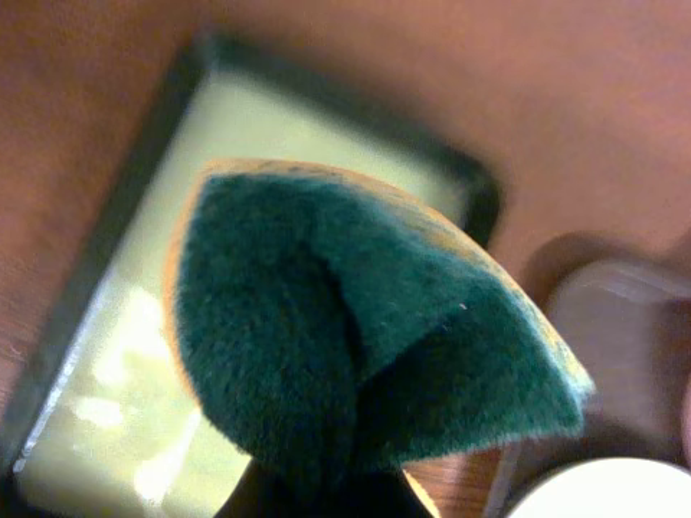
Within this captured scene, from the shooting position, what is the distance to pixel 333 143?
28.3 centimetres

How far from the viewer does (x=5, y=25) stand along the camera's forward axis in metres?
0.252

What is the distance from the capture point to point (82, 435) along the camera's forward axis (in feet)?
0.796

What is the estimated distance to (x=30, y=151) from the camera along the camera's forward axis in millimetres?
251

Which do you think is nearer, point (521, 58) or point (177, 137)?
point (177, 137)

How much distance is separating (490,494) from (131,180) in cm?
28.2

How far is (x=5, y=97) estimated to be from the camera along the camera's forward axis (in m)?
0.250

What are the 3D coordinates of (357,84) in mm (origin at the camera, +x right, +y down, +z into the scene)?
(7, -110, 293)

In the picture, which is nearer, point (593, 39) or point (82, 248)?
point (82, 248)

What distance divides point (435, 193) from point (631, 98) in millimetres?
169

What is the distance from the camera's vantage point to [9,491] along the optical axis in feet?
0.751

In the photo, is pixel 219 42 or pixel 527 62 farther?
pixel 527 62

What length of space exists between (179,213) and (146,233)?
0.84 inches

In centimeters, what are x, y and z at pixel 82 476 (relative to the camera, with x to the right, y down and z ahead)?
(-14.0, 11.6, 24.1)

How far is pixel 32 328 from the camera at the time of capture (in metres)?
0.245

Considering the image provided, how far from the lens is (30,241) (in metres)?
0.248

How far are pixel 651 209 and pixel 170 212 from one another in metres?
0.323

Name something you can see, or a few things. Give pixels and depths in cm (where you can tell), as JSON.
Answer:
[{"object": "small black tray", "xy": [113, 236], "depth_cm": 24.3}, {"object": "soft folded sponge", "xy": [356, 331]}]
